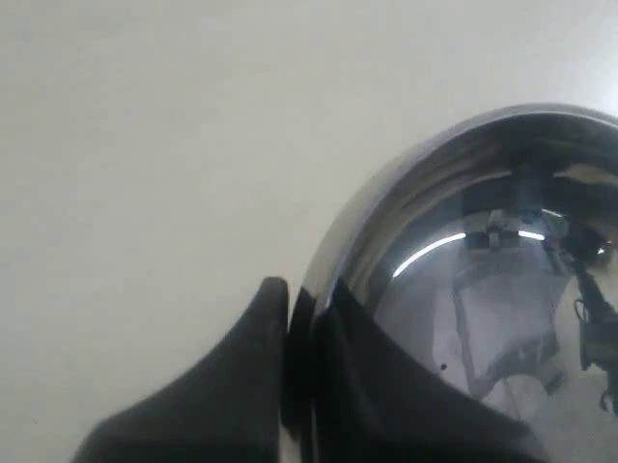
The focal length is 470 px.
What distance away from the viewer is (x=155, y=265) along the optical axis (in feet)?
0.673

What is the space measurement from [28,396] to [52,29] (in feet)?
0.494

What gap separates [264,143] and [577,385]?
15.8 cm

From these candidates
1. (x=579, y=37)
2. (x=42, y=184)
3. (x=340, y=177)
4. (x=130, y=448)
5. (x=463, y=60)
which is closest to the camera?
(x=130, y=448)

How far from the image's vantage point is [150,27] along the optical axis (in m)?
0.220

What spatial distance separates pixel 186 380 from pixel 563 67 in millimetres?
319

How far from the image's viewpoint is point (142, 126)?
0.696ft

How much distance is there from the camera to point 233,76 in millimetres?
230

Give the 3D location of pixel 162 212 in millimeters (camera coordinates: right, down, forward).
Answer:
(-63, 1, 209)

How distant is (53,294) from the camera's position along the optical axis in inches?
7.52

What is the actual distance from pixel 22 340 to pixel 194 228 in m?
0.078

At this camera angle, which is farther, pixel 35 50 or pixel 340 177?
pixel 340 177

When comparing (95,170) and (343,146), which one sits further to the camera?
(343,146)

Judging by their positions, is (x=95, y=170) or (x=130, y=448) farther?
(x=95, y=170)

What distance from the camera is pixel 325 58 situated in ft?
0.818

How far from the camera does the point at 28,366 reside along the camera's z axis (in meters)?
0.185

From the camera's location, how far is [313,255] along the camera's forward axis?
0.752 ft

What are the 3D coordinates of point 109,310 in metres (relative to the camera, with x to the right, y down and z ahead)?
(-0.081, 0.041, 0.197)

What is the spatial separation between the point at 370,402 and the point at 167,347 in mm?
157

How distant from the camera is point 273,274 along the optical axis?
0.222 meters

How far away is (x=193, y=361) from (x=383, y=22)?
201 mm

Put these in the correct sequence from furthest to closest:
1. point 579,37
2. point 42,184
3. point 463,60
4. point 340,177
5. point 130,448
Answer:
point 579,37, point 463,60, point 340,177, point 42,184, point 130,448

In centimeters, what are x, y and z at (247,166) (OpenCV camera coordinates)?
(-2.8, -2.1, 22.6)
